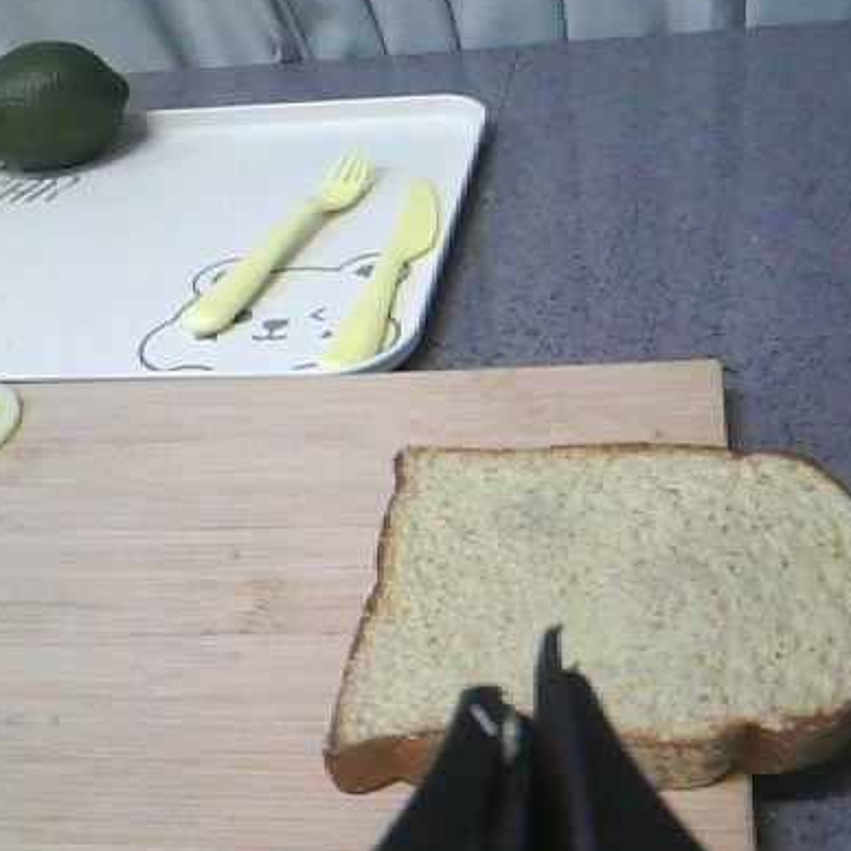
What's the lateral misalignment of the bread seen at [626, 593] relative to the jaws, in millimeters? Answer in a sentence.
Lining my fingers up with the bread seen at [626, 593] takes a sideways move of 28 mm right.
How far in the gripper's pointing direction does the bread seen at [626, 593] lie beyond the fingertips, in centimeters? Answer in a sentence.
The approach-axis offset between the TCP and the bread seen at [626, 593] is 16.8 cm.
